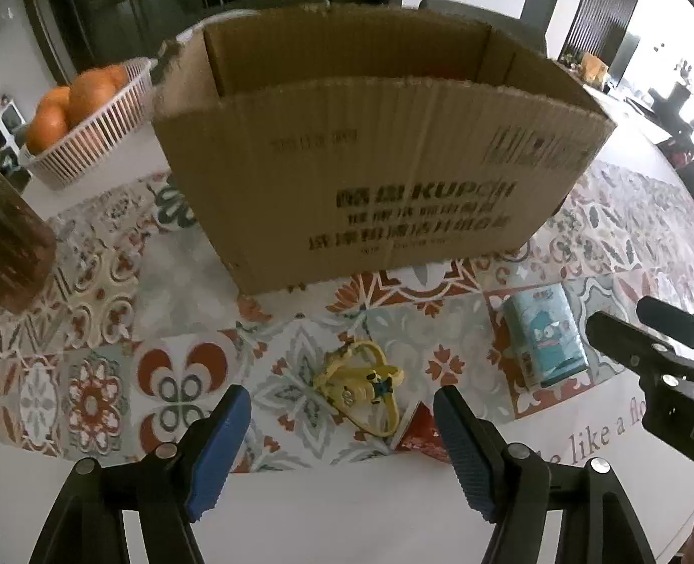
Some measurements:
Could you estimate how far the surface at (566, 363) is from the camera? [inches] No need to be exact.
7 in
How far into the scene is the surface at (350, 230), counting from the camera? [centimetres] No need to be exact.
17 cm
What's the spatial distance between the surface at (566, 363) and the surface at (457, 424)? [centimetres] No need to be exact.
15 cm
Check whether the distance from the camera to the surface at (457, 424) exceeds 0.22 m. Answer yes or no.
no
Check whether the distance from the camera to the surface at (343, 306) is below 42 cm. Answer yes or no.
yes
